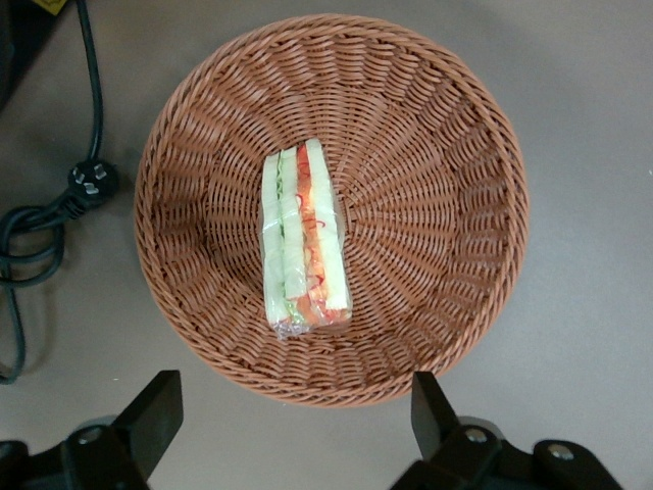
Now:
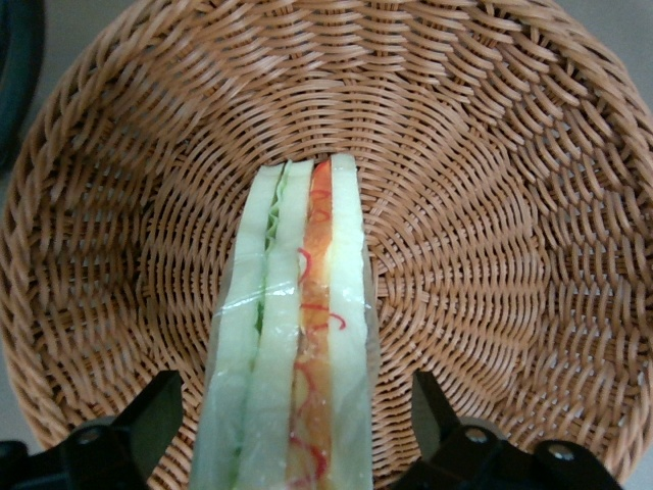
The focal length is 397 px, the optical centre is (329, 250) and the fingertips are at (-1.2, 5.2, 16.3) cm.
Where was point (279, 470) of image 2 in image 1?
[303, 285]
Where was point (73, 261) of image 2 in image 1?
[172, 233]
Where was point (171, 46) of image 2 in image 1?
[204, 100]
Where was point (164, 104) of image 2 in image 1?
[204, 132]
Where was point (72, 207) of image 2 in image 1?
[167, 201]
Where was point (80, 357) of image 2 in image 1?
[187, 287]
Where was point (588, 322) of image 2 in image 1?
[481, 209]
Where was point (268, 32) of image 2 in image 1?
[255, 78]
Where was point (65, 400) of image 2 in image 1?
[186, 310]
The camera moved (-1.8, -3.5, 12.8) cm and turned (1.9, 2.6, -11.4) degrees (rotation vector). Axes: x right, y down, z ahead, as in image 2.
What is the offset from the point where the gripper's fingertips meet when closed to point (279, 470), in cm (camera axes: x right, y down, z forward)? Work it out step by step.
In image 1: (303, 285)
Lens distortion: small
Without the rotation = (303, 285) rotated by (-1.9, -2.6, 11.4) degrees = (277, 291)
Parallax in y = 291 − 470 = -179 px
Pixels from centre = 291 − 250 = 41 px
Depth = (focal length × move down − pixels from centre × move ahead) ÷ parallax = (397 × (-3.5) − 41 × 12.8) ÷ (-179) = (-1389.5 − 524.8) ÷ (-179) = -1914.3 ÷ (-179) = 10.7 cm
Right of the camera = (x − centre x) × depth ÷ focal length = (279 − 329) × 10.7 ÷ 397 = -1.3 cm
Down from the camera = (y − centre y) × depth ÷ focal length = (470 − 250) × 10.7 ÷ 397 = 5.9 cm
Offset = (right, down, depth) − fingertips = (-1.3, 5.9, 10.7) − (-1.2, 5.2, 16.3) = (-0.1, 0.7, -5.6) cm
Between the fingers? no
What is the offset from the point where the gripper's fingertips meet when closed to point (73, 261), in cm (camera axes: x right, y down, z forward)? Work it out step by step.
In image 1: (172, 233)
Lens distortion: small
Without the rotation = (172, 233) rotated by (-1.9, -2.6, 11.4) degrees = (157, 213)
Parallax in x = 157 − 73 = 84 px
Pixels from centre = 157 − 329 = -172 px
Depth = (focal length × move right − pixels from centre × move ahead) ÷ parallax = (397 × (-1.8) − (-172) × 12.8) ÷ 84 = (-714.6 − (-2201.6)) ÷ 84 = 1487 ÷ 84 = 17.7 cm
Right of the camera = (x − centre x) × depth ÷ focal length = (73 − 329) × 17.7 ÷ 397 = -11.4 cm
Down from the camera = (y − centre y) × depth ÷ focal length = (261 − 250) × 17.7 ÷ 397 = 0.5 cm
Offset = (right, down, depth) − fingertips = (-11.4, 0.5, 17.7) − (-1.2, 5.2, 16.3) = (-10.2, -4.7, 1.4) cm
Between the fingers? no
